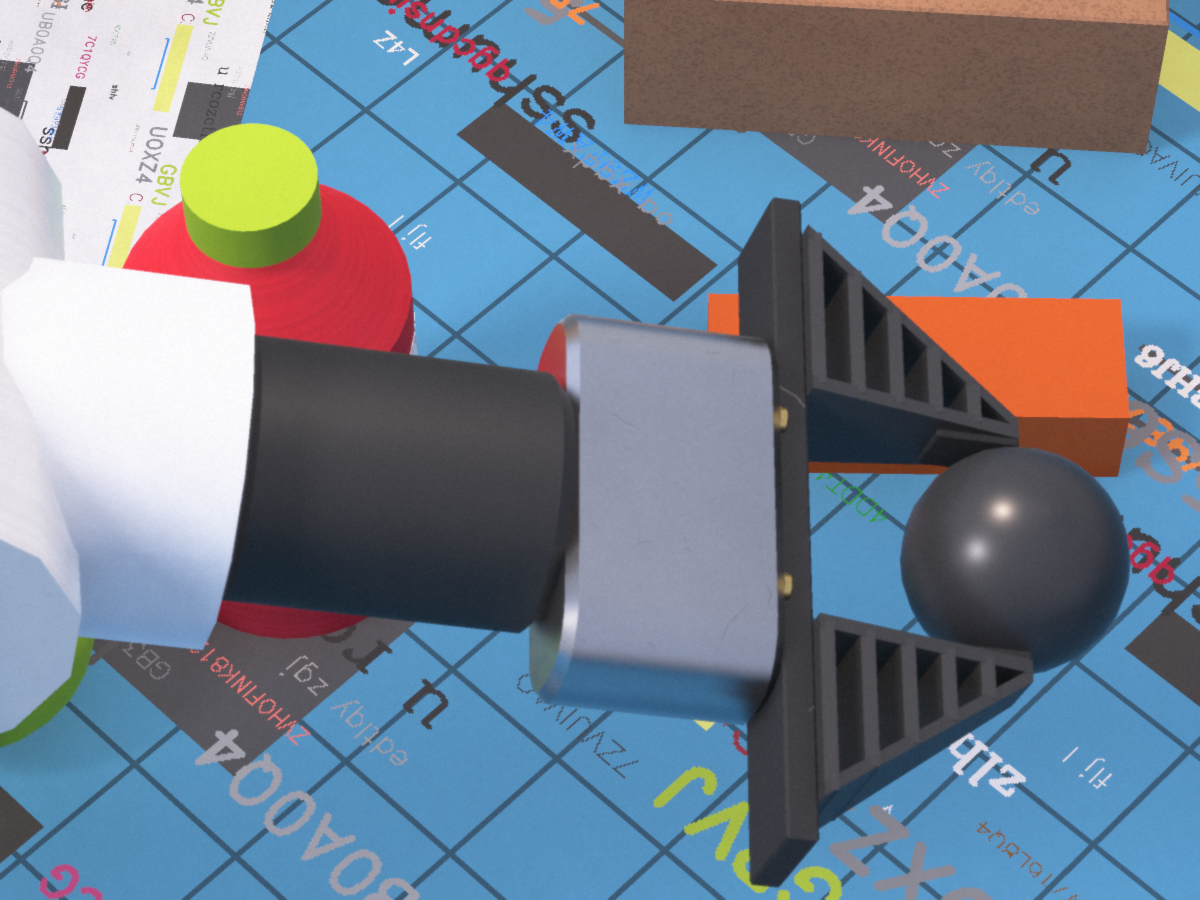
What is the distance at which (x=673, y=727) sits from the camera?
2.899 ft

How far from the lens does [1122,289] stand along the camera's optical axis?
957 millimetres

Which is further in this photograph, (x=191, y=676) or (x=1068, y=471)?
(x=191, y=676)

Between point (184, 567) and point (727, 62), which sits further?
point (727, 62)

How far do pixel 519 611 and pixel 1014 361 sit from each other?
284 mm

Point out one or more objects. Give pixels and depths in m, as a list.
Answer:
- ball [1016,555]: 0.672 m

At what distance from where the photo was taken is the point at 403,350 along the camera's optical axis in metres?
0.84

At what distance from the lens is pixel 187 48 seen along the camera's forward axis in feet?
3.30

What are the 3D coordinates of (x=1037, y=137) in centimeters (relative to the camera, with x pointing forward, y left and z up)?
(97.9, -11.6, 8.3)

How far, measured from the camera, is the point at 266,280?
81.1cm

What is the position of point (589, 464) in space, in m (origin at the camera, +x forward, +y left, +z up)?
(0.662, 0.002, -0.003)

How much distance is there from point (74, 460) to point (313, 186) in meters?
0.19

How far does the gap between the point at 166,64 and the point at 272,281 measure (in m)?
0.21

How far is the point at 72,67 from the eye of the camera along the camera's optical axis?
100.1 centimetres

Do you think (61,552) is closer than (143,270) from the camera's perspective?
Yes

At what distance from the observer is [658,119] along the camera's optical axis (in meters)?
0.98

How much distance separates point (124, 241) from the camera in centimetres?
96.7

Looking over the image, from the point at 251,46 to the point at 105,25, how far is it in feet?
0.13
